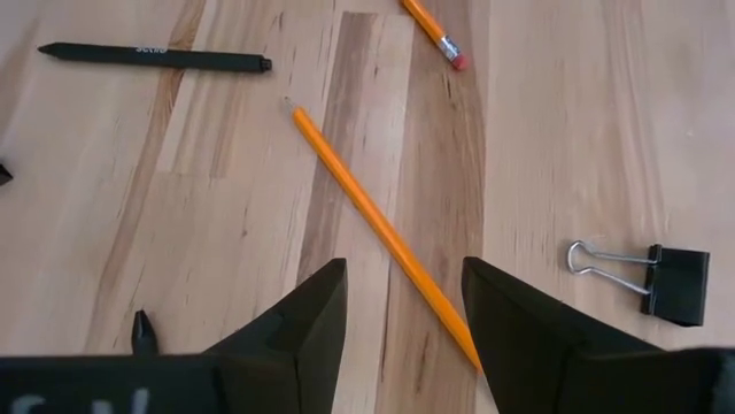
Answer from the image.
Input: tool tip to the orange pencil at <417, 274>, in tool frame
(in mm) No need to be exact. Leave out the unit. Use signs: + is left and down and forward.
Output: [-10, 34, 55]
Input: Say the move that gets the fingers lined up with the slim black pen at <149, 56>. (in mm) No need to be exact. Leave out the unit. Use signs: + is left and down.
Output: [140, -62]
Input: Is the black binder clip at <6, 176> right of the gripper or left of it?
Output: left
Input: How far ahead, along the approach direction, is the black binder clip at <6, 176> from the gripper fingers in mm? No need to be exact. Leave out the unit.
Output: 94
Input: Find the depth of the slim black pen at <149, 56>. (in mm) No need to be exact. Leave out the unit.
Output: 212
